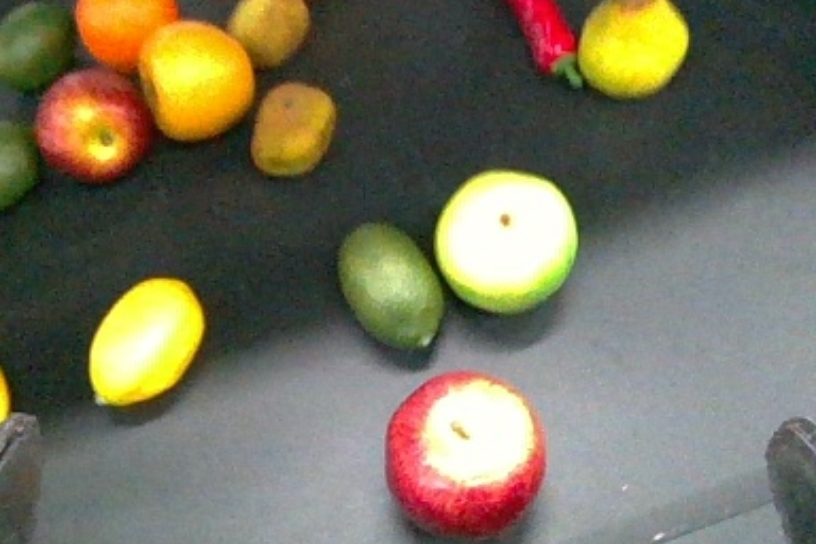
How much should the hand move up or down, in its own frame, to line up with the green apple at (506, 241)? The gripper should go 17.0 cm down.
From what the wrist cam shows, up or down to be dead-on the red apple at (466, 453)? Down, in the camera frame.
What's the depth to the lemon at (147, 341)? Its depth is about 50.4 cm.
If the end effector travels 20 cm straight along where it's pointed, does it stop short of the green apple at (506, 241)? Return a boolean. True
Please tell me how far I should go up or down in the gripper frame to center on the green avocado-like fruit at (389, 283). It's 19.4 cm down in the gripper's frame.
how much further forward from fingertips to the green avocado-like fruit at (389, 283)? It's 35.1 cm.
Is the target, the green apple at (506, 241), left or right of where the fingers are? Right.
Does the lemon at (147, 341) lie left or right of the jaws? Left, that's it.
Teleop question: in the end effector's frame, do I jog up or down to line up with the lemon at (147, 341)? Go down.
